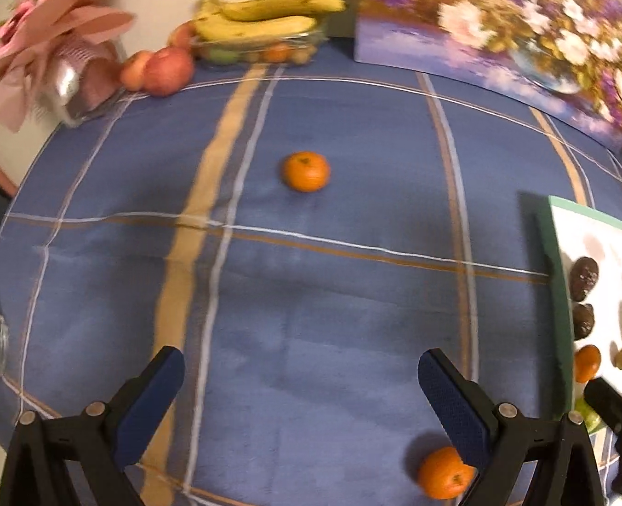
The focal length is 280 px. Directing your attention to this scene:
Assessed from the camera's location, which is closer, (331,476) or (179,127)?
(331,476)

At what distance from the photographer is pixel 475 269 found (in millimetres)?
205

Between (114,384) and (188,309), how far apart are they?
95 mm

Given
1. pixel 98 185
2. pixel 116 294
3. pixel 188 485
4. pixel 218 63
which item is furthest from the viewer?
pixel 218 63

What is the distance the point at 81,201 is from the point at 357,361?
336mm

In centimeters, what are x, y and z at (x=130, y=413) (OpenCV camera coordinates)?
(-5.1, 4.5, 5.8)

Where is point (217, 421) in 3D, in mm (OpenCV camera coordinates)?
(-64, 116, 162)

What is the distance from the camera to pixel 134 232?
0.22 m

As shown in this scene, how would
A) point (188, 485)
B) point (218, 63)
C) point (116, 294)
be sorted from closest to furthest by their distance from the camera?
point (188, 485), point (116, 294), point (218, 63)

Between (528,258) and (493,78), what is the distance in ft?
0.95

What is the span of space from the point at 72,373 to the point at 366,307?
26.4 centimetres

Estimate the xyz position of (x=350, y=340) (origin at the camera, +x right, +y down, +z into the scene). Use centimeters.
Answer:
(2.7, 6.0, 18.5)

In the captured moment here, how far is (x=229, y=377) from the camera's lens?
176 millimetres

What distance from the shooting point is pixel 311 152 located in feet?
0.73

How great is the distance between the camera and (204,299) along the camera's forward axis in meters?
0.20

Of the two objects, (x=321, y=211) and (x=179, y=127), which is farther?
(x=179, y=127)

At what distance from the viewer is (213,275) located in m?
0.20

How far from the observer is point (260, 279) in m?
0.20

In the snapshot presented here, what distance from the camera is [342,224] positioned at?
221 millimetres

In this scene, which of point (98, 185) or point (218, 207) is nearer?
point (218, 207)

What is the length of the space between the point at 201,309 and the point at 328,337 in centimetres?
9.6

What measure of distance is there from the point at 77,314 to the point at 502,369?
14.64 inches

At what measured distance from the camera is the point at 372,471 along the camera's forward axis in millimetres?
146
